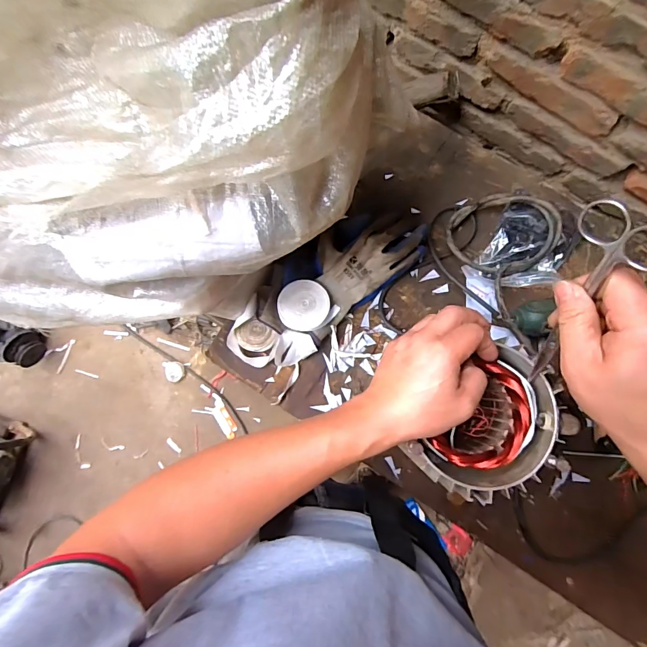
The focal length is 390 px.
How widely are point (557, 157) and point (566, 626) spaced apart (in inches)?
48.35

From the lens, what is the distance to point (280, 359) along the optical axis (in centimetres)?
52.9

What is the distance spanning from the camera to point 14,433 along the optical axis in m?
1.387

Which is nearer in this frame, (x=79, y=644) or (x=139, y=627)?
(x=79, y=644)

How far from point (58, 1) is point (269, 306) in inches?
12.96

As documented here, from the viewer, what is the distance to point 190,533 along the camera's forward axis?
269 mm

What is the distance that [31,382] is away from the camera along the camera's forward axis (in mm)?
1425

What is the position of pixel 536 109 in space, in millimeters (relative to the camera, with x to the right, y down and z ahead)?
(348, -349, 644)

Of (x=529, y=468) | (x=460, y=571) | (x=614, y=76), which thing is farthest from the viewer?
(x=460, y=571)

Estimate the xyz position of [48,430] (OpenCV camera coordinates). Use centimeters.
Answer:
(-97.1, 37.8, 139.3)

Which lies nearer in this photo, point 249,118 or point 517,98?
point 249,118

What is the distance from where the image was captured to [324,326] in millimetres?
518

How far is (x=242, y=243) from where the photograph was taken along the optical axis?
294mm

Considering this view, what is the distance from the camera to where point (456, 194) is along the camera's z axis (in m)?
0.558

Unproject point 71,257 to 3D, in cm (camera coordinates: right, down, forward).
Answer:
(-18.3, -4.8, 28.6)

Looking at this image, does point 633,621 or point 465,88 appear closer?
point 633,621

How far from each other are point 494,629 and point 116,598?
1281 millimetres

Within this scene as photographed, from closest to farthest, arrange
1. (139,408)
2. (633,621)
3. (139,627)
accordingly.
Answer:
(139,627)
(633,621)
(139,408)

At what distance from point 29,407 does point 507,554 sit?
1587 millimetres

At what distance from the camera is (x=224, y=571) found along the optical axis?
32.0 cm

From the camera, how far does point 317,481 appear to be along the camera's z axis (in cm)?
31.2

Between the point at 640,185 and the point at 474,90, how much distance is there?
1.058 ft

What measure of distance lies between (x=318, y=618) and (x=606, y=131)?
0.738 metres
